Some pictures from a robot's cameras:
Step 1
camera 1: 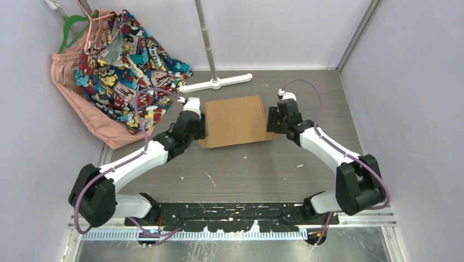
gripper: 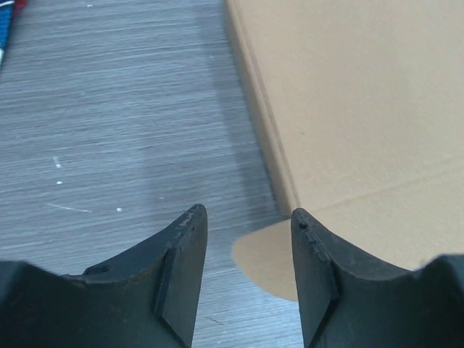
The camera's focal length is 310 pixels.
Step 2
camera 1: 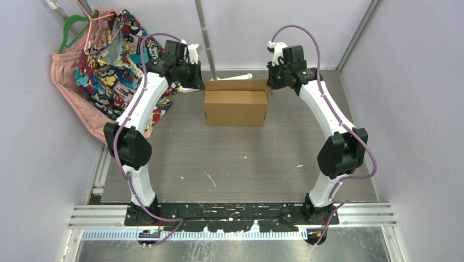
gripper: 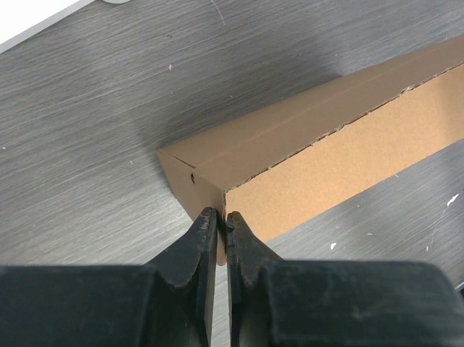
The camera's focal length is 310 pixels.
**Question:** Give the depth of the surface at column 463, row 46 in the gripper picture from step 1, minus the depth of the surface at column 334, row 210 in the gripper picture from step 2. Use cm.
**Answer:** -22.4 cm

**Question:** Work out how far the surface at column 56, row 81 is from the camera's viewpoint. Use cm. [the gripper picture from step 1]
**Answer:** ~28.4 cm

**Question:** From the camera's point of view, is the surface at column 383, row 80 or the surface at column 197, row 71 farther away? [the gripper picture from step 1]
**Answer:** The surface at column 197, row 71

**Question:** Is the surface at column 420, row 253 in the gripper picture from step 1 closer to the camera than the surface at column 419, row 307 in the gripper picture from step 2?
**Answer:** No

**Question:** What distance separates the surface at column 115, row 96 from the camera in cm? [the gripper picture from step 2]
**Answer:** ~32.6 cm

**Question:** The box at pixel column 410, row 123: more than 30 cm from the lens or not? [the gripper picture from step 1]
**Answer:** No

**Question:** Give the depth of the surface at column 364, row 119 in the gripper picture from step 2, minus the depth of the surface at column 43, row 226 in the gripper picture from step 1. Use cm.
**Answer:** -6.5 cm

